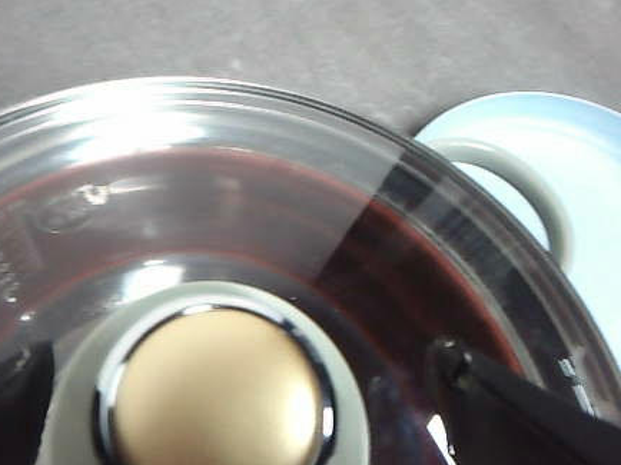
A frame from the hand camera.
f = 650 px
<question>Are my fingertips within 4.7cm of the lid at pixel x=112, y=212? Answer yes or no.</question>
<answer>No</answer>
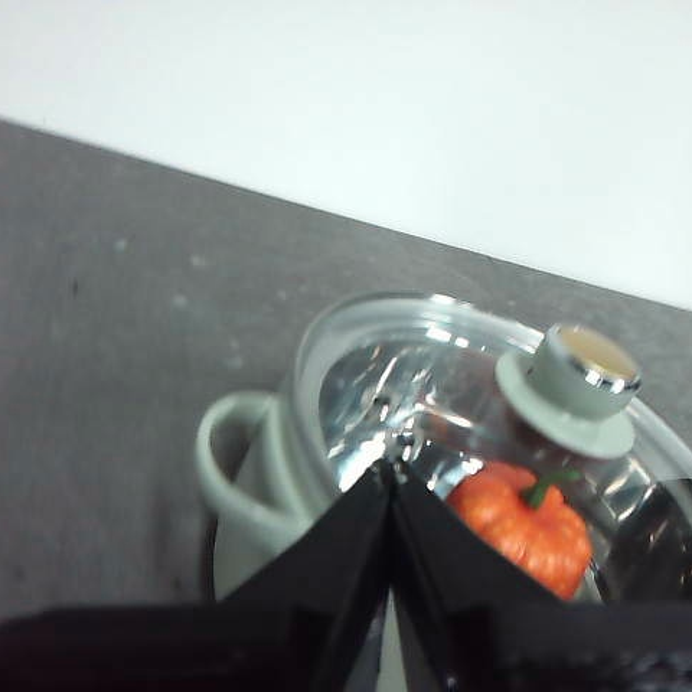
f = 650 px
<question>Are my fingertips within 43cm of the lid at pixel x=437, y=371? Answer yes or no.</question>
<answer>Yes</answer>
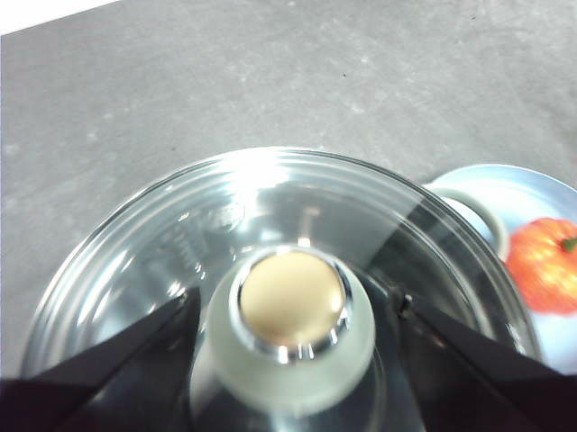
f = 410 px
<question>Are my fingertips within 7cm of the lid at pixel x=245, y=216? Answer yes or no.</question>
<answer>No</answer>
